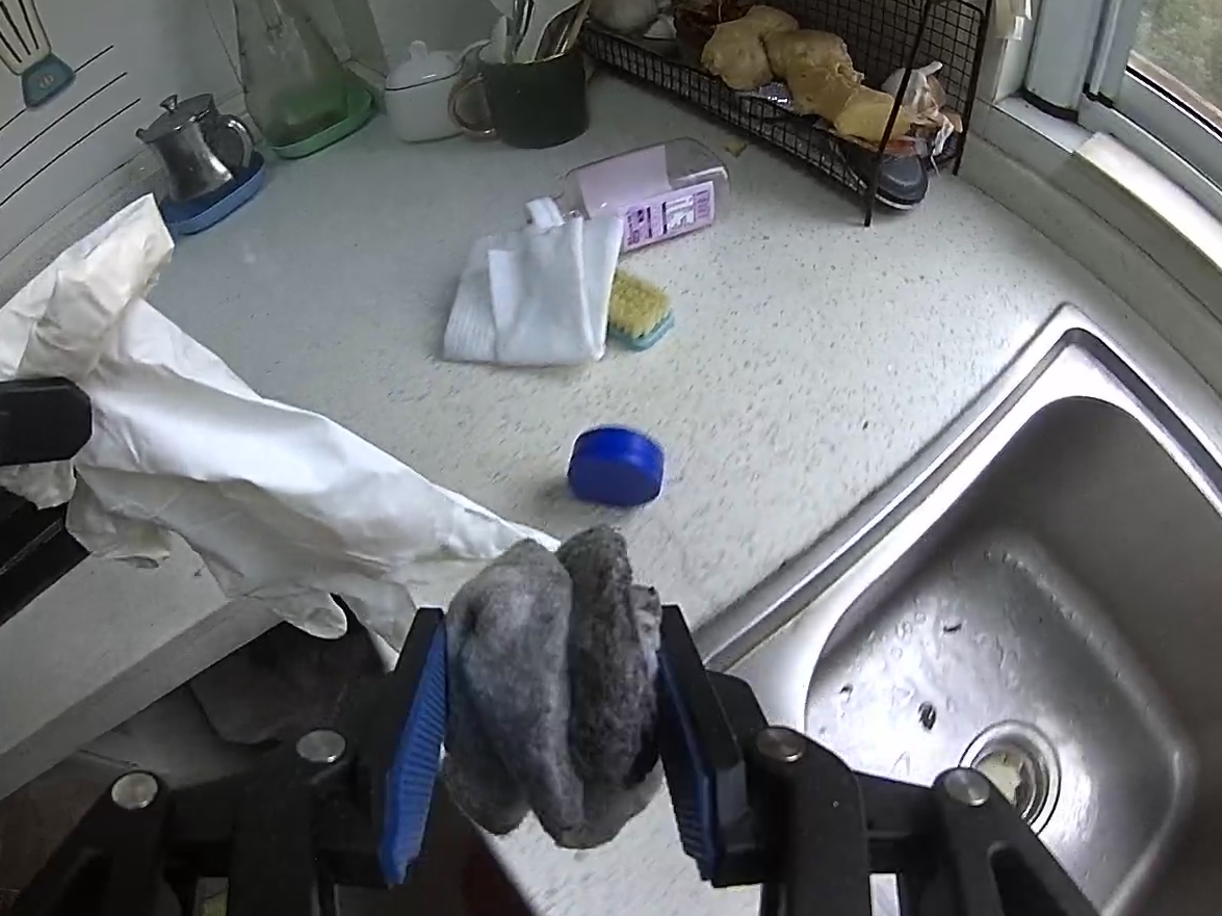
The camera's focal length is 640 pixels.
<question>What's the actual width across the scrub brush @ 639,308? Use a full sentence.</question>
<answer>The scrub brush @ 639,308 measures 3.8cm across.</answer>
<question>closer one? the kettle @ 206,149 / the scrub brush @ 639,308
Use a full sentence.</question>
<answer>Between the kettle @ 206,149 and the scrub brush @ 639,308, the one closer to the camera is the scrub brush.</answer>
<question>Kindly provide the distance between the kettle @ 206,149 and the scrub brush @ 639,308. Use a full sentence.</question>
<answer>The real-world distance between the kettle @ 206,149 and the scrub brush @ 639,308 is approximately 44.7cm.</answer>
